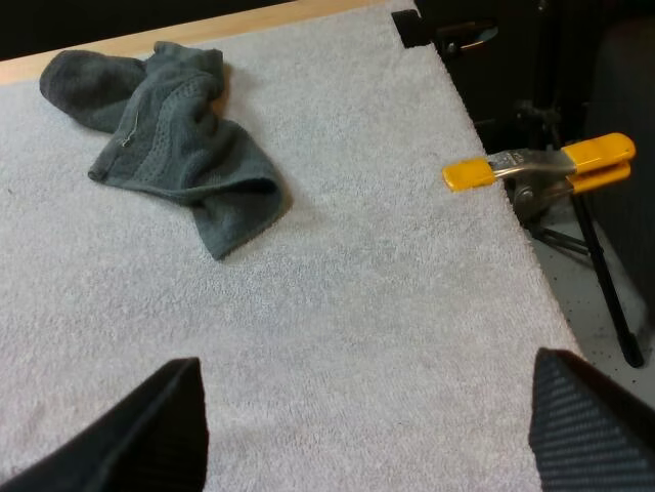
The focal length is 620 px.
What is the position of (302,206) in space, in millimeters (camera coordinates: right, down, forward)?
(-24, -37, 466)

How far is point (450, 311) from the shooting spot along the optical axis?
0.386 meters

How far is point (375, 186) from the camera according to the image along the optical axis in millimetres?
472

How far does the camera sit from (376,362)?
0.368m

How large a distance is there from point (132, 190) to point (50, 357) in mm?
155

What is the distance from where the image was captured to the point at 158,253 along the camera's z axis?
1.487ft

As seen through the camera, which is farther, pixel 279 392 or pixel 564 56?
pixel 564 56

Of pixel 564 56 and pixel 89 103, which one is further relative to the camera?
pixel 564 56

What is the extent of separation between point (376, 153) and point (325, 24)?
21.4cm

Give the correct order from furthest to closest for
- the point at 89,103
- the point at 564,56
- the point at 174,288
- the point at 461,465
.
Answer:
the point at 564,56, the point at 89,103, the point at 174,288, the point at 461,465

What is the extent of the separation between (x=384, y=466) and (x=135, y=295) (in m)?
0.210

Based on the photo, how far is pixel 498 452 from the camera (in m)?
0.322

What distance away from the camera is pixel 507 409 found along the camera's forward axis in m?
0.337

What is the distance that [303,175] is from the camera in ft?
1.607

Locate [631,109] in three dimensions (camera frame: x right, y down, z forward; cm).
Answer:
(45.3, -22.4, 95.8)

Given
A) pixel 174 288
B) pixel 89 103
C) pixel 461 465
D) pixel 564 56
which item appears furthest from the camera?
pixel 564 56

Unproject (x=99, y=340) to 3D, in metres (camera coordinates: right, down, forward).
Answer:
(-0.152, 0.055, 0.407)

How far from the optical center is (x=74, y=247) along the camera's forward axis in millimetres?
471

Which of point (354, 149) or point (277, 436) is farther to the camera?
point (354, 149)

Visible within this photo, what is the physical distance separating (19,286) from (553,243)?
3.407 ft

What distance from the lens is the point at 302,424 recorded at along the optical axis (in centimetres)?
34.7

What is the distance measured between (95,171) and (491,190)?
1.039 ft

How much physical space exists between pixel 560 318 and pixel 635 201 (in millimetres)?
750
